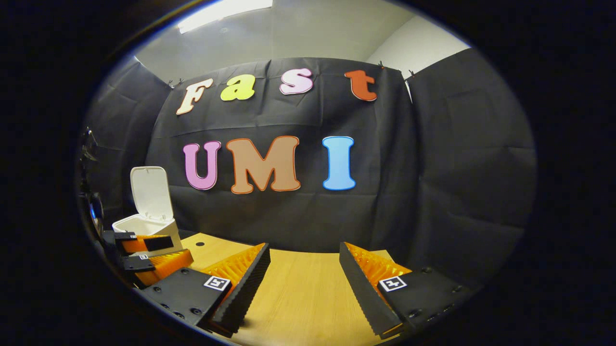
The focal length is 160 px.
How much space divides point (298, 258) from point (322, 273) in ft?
0.476

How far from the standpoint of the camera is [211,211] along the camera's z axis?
72.2 centimetres

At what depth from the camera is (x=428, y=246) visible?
577mm

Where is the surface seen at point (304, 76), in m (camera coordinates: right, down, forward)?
(-0.003, -0.750, 0.714)

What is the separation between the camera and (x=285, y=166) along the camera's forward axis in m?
0.693

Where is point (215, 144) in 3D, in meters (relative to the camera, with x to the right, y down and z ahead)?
(-0.473, -0.264, 0.713)

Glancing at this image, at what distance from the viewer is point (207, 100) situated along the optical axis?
720mm

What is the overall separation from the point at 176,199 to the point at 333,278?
0.956 m

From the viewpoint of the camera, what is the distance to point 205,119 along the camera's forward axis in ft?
2.366

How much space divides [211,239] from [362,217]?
0.791 meters

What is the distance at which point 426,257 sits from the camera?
56.8 cm

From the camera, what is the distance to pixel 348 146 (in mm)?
681

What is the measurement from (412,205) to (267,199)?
721mm

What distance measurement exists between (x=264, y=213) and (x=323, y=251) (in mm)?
345

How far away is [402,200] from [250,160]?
756 mm

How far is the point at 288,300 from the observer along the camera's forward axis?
1.091 ft

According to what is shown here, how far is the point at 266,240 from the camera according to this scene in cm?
71.3

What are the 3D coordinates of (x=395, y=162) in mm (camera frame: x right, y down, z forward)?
(441, -142, 672)
